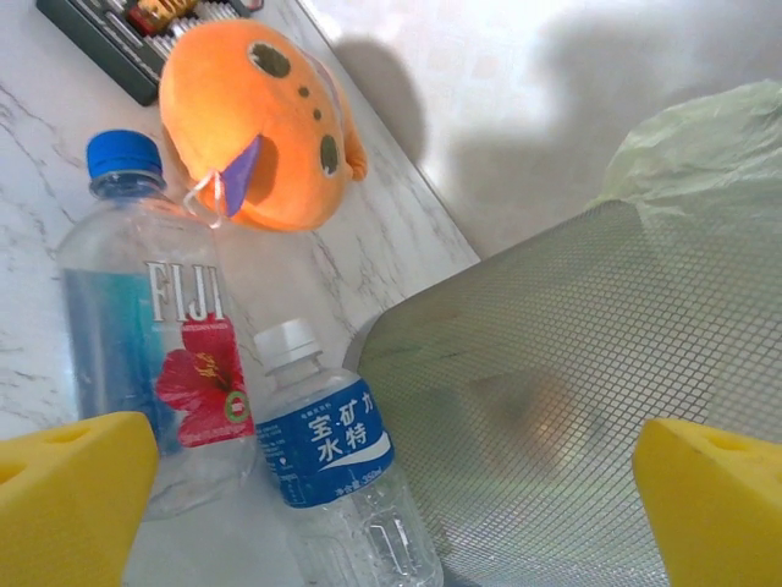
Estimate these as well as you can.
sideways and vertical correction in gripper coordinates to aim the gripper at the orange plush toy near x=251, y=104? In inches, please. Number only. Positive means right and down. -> (-2.7, -1.5)
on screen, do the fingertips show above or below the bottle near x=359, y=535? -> above
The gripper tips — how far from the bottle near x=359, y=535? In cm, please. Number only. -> 16.2
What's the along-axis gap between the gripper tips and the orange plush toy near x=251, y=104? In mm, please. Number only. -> 171
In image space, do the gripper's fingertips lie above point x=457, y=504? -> yes
